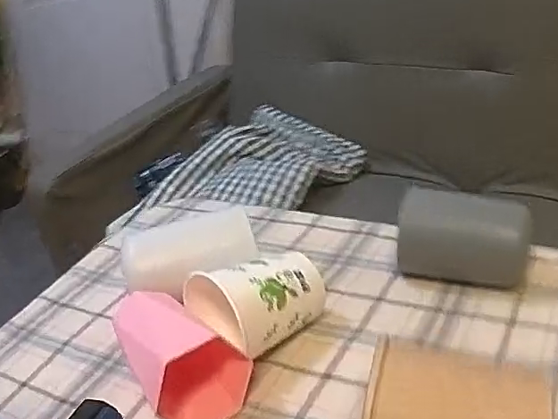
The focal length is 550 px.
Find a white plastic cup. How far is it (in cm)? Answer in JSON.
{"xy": [188, 247], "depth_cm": 39.8}
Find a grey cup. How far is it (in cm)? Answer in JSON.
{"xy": [462, 238], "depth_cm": 42.0}
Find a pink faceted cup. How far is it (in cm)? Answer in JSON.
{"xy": [184, 364], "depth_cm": 30.2}
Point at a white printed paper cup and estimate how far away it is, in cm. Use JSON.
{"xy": [260, 305], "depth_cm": 34.9}
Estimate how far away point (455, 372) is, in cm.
25.9
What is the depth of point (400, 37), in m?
1.028
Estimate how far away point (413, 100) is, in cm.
106.0
